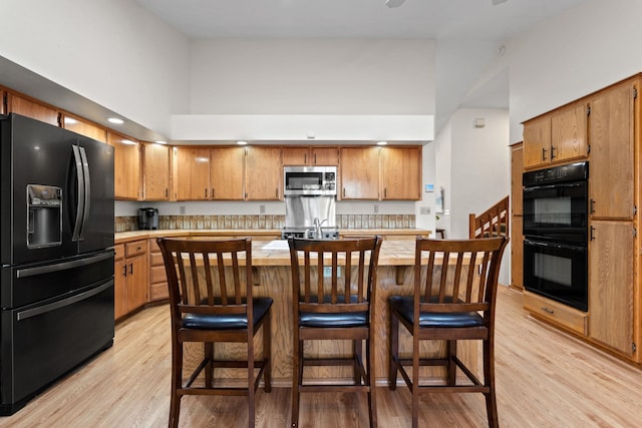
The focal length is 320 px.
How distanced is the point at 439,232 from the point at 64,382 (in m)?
7.04

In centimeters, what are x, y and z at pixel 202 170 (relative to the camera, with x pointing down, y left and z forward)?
(-62, 172, 466)

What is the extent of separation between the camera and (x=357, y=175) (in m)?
4.68

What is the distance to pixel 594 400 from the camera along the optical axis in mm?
2041

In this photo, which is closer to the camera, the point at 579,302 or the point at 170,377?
the point at 170,377

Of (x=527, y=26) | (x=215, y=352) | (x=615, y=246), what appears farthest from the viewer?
(x=527, y=26)

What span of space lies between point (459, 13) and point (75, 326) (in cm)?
508

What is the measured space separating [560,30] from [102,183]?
4850mm

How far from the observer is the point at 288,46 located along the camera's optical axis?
4.76m

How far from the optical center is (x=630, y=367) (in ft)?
8.07

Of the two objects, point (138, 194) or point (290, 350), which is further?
point (138, 194)

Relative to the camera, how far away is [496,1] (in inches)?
92.4

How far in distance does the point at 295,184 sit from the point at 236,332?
10.4 feet

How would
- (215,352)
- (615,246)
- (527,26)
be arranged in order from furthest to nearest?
(527,26)
(615,246)
(215,352)

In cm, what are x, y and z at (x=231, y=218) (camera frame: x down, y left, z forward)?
(6, 139, 501)

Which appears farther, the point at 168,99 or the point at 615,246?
the point at 168,99

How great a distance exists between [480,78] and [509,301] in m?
3.76

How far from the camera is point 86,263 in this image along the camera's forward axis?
249 centimetres

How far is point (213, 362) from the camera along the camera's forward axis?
82.3 inches

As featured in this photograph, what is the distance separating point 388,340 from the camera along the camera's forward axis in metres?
2.15

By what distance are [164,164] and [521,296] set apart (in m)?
5.25

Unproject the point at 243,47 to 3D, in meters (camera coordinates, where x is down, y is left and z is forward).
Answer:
(-2.46, 1.15, 4.77)

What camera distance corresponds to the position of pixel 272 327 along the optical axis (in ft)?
7.11
